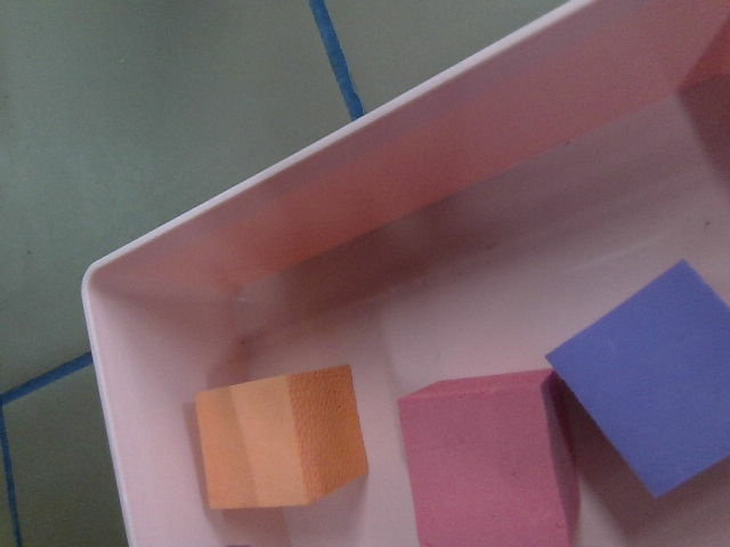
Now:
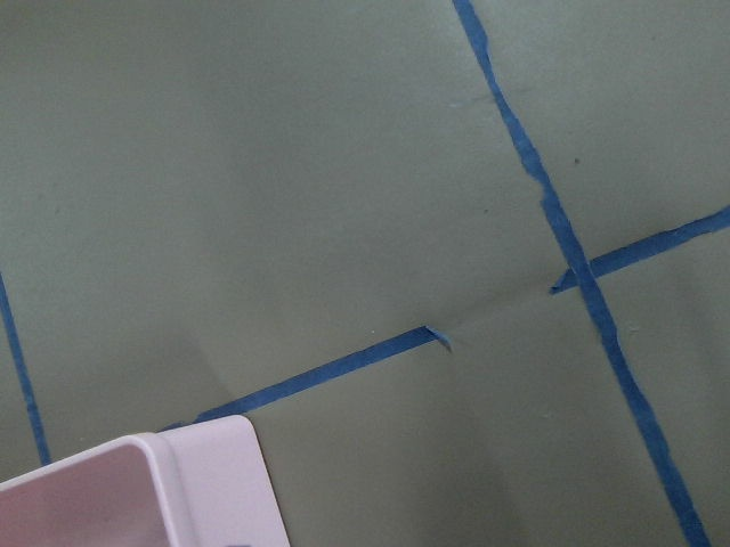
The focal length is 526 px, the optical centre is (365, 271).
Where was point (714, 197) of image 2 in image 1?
out of view
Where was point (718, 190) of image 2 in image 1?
out of view
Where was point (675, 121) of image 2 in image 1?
out of view
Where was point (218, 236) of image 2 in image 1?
out of view
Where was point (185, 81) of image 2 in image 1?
out of view
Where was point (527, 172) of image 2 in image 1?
out of view
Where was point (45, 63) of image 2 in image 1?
out of view
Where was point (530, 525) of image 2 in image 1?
out of view
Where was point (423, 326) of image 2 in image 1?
out of view
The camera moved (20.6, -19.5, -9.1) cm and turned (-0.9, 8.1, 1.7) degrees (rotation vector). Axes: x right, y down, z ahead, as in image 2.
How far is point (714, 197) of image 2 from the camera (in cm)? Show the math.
Match in image 1: out of view, so can't triangulate
Estimated depth ≈ 26.9 cm
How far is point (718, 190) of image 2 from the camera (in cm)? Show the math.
Match in image 1: out of view, so can't triangulate
Estimated depth ≈ 26.9 cm
